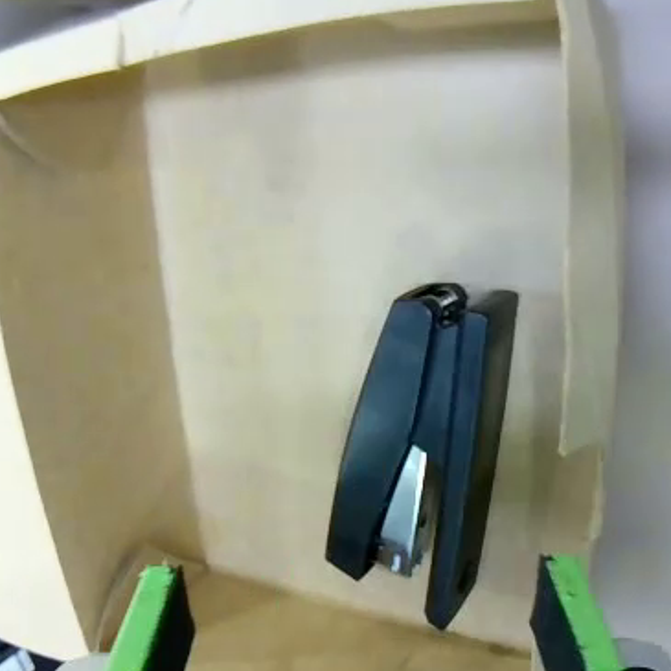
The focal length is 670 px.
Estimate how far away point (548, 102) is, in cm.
18.1
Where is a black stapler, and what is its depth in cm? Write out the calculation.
Pixel: (416, 480)
Edges: (347, 438), (494, 463)
Size in pixels = sqrt((494 - 347)^2 + (463 - 438)^2) = 149 px
Real size ≈ 5.1 cm
Distance from the camera = focal length * real size / size in pixels = 670 * 5.1 / 149 = 22.9 cm
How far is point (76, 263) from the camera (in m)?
0.238
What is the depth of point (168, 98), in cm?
24.2
